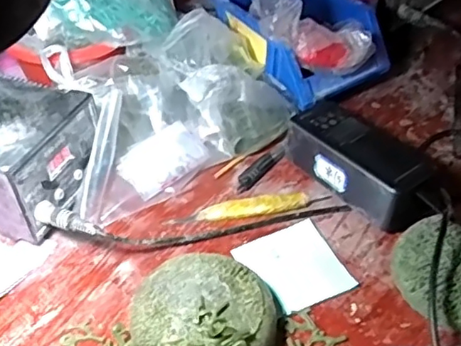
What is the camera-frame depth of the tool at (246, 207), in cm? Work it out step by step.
Edges: (163, 222), (329, 198)
Actual span across the line of sight ≈ 15.0 cm
Span in the image = √((329 − 163)² + (222 − 198)²) = 168 px
Focal length ≈ 570 px
Distance from the camera = focal length × actual span / span in the image = 570 × 15.0 / 168 = 50.9 cm
